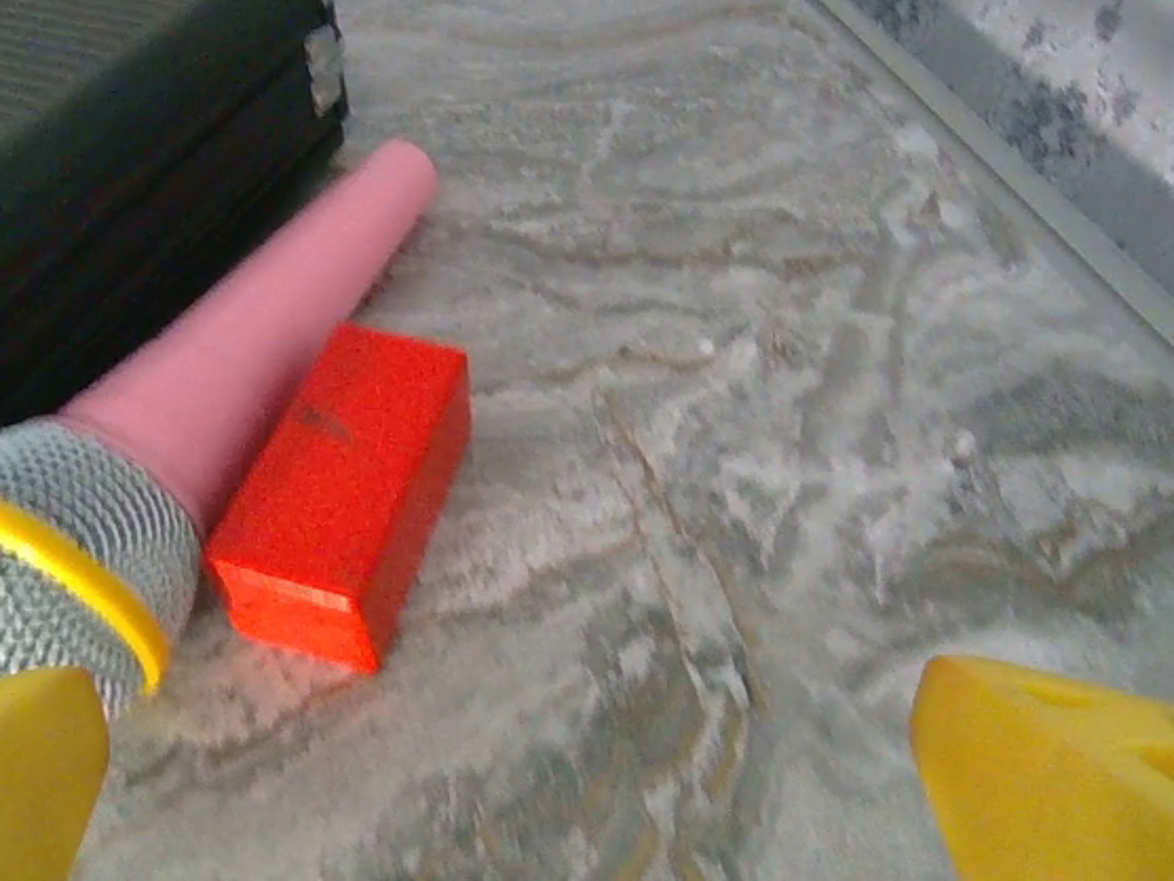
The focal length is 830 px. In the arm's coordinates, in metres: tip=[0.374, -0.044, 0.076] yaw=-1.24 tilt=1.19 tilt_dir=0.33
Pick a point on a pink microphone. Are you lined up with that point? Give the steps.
Pink microphone: at (222, 381)
Spot straight below the gripper: (513, 845)
Offset right in the picture ≈ -0.055 m
Offset up in the picture ≈ 0.076 m
Picture right, in the arm's axes = (cos(yaw), sin(yaw)) = (cos(-1.24), sin(-1.24)) = (0.325, -0.946)
Picture up, in the arm's axes = (-sin(yaw), cos(yaw)) = (0.946, 0.325)
Move = offset right * picture right + offset up * picture up = -0.055 * (0.325, -0.946) + 0.076 * (0.946, 0.325) = (0.054, 0.077) m
Target = tip + move = (0.374, -0.044) + (0.054, 0.077) = (0.428, 0.033) m
Distance to move = sqrt(0.054^2 + 0.077^2) = 0.094 m
Lined up (within 0.02 m)? 0.094 >= 0.02, so no
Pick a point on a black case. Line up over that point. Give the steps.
Black case: at (11, 138)
Spot straight below the gripper: (513, 845)
Offset right in the picture ≈ -0.092 m
Offset up in the picture ≈ 0.105 m
Picture right, in the arm's axes = (cos(yaw), sin(yaw)) = (cos(-1.24), sin(-1.24)) = (0.325, -0.946)
Picture up, in the arm's axes = (-sin(yaw), cos(yaw)) = (0.946, 0.325)
Move = offset right * picture right + offset up * picture up = -0.092 * (0.325, -0.946) + 0.105 * (0.946, 0.325) = (0.069, 0.121) m
Target = tip + move = (0.374, -0.044) + (0.069, 0.121) = (0.443, 0.077) m
Distance to move = sqrt(0.069^2 + 0.121^2) = 0.139 m
Lined up before moving (within 0.02 m)? 0.139 >= 0.02, so no
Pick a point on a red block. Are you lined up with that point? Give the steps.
Red block: at (347, 493)
Spot straight below the gripper: (513, 845)
Offset right in the picture ≈ -0.027 m
Offset up in the picture ≈ 0.050 m
Picture right, in the arm's axes = (cos(yaw), sin(yaw)) = (cos(-1.24), sin(-1.24)) = (0.325, -0.946)
Picture up, in the arm's axes = (-sin(yaw), cos(yaw)) = (0.946, 0.325)
Move = offset right * picture right + offset up * picture up = -0.027 * (0.325, -0.946) + 0.050 * (0.946, 0.325) = (0.039, 0.042) m
Target = tip + move = (0.374, -0.044) + (0.039, 0.042) = (0.413, -0.002) m
Distance to move = sqrt(0.039^2 + 0.042^2) = 0.057 m
Lined up (within 0.02 m)? 0.057 >= 0.02, so no
